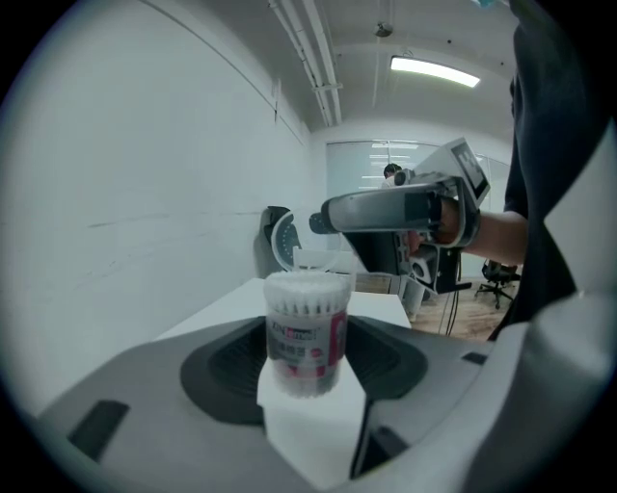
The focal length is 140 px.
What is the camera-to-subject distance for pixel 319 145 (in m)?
2.255

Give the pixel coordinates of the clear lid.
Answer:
(314,258)

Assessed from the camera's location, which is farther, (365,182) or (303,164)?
(365,182)

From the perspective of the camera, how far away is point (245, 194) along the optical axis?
91.3 centimetres

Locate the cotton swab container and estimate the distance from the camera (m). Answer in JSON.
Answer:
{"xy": [306, 326], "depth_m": 0.067}

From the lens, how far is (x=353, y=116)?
2.004 m

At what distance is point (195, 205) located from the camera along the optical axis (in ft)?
1.882

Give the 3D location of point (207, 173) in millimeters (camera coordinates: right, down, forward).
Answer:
(-504, -373, 613)

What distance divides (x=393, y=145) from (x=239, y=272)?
2917mm

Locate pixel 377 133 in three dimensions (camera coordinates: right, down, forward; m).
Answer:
(1.222, -1.963, 1.987)

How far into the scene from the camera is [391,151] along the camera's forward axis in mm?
2008

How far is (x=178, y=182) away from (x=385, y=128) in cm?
299.7

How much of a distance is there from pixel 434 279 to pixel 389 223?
0.083 metres

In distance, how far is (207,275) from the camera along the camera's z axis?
66.0 centimetres

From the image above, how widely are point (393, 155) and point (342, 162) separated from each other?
90.0 centimetres

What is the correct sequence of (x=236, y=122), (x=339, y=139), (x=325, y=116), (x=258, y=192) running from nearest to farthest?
(x=236, y=122), (x=258, y=192), (x=325, y=116), (x=339, y=139)

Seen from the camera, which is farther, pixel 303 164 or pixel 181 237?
pixel 303 164

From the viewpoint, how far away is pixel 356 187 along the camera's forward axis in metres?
2.282

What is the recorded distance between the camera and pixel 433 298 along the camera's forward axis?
5.018 ft
